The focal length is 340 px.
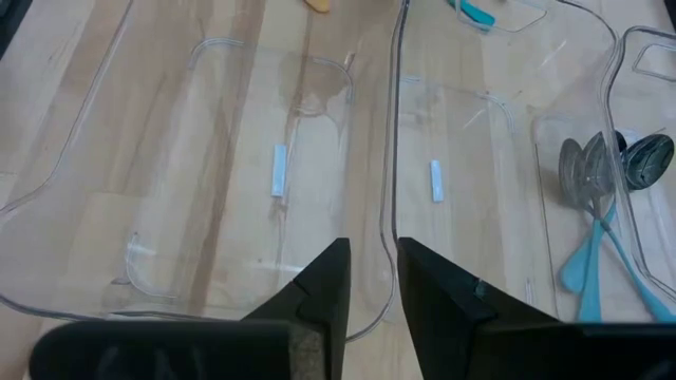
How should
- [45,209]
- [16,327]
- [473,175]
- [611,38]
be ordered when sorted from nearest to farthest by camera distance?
1. [16,327]
2. [45,209]
3. [473,175]
4. [611,38]

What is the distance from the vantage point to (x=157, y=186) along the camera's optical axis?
250 millimetres

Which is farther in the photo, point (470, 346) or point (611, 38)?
point (611, 38)

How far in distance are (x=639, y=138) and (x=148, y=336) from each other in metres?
0.486

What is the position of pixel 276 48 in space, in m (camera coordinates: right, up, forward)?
(-0.060, 0.132, 0.313)

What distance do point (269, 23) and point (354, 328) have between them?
0.914 ft

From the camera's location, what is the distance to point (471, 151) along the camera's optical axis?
31.7 centimetres

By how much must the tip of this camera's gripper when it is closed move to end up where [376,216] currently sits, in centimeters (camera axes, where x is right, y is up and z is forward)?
(1.8, -0.2, 16.7)

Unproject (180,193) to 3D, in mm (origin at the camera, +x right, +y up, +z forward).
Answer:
(-119, -2, 251)

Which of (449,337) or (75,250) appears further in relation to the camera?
(75,250)

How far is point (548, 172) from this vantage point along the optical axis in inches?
12.86

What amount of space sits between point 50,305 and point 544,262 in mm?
367

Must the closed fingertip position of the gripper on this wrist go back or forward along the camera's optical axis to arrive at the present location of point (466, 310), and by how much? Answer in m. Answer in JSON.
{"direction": "back", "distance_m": 0.048}

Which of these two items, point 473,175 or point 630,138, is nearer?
point 473,175

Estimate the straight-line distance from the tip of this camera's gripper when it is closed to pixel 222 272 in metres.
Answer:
0.164

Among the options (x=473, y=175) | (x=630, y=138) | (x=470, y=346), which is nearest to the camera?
(x=470, y=346)

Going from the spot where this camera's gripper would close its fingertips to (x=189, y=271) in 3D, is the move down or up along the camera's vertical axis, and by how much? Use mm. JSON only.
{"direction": "down", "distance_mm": 37}

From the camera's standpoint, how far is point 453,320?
0.214 feet

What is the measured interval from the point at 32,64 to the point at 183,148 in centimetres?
13.4

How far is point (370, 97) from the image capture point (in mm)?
315

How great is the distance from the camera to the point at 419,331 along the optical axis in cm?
8.4

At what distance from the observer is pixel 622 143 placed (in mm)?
328

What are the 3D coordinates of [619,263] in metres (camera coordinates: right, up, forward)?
(0.253, -0.065, 0.307)

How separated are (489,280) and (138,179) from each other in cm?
28.2

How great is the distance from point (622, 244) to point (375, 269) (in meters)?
0.242

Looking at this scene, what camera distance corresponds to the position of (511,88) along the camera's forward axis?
0.355 m

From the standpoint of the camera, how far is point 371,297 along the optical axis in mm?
253
